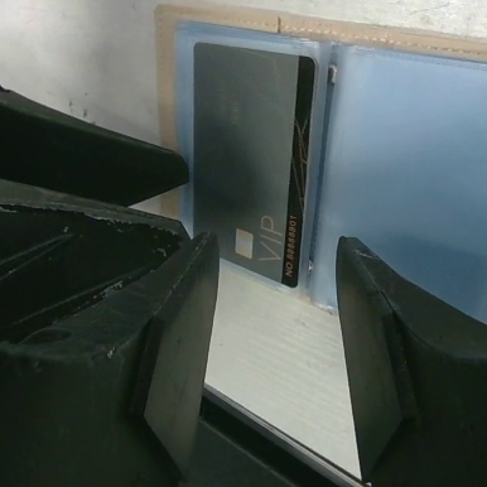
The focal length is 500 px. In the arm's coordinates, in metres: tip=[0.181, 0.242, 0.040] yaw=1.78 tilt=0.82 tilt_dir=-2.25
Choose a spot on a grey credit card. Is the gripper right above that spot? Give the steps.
Grey credit card: pixel (254, 95)
Where the gripper would land: (326, 218)
Offset right in the picture ≈ -0.030 m
Offset up in the picture ≈ 0.041 m
Picture right, in the arm's axes = (cos(yaw), sin(yaw)) = (cos(1.78), sin(1.78)) = (-0.208, 0.978)
Picture up, in the arm's axes = (-sin(yaw), cos(yaw)) = (-0.978, -0.208)
Move = offset right · picture right + offset up · picture up = -0.030 · (-0.208, 0.978) + 0.041 · (-0.978, -0.208) = (-0.034, -0.038) m
New position = tip + move = (0.181, 0.242) + (-0.034, -0.038) = (0.147, 0.204) m
Distance to move = √((-0.034)² + (-0.038)²) = 0.051 m
Lined up (within 0.02 m)? 0.051 ≥ 0.02, so no
